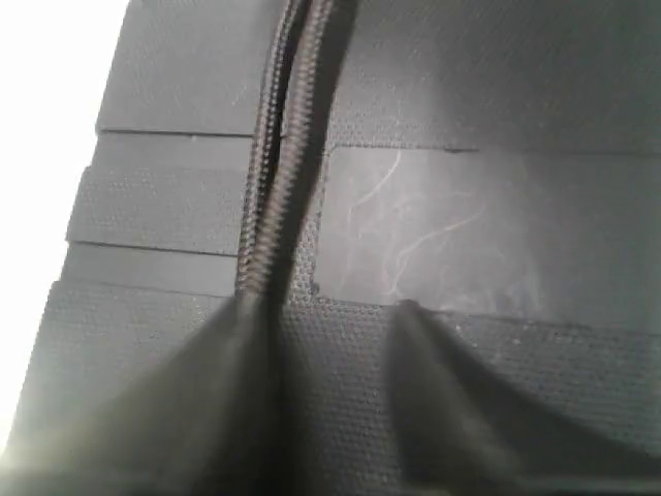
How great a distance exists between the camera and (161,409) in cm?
6.8

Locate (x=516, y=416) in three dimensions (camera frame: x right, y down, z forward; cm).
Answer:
(2.6, 2.6, 7.0)

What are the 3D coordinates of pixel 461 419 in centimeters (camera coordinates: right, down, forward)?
(1.9, 2.8, 7.4)

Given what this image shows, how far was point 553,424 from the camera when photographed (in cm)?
6.9

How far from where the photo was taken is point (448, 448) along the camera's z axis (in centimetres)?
7.8

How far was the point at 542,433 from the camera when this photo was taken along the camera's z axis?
66 millimetres

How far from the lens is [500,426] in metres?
0.07

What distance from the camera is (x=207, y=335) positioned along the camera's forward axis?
3.70 inches

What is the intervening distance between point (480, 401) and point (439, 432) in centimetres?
1.3

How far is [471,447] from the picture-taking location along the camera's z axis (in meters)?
0.07

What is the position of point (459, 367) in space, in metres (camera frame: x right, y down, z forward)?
(0.022, 0.024, 0.086)

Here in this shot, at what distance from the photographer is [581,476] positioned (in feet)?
0.17

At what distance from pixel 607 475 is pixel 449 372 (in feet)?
0.11

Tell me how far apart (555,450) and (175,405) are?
49 mm

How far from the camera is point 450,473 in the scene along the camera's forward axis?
0.08 meters
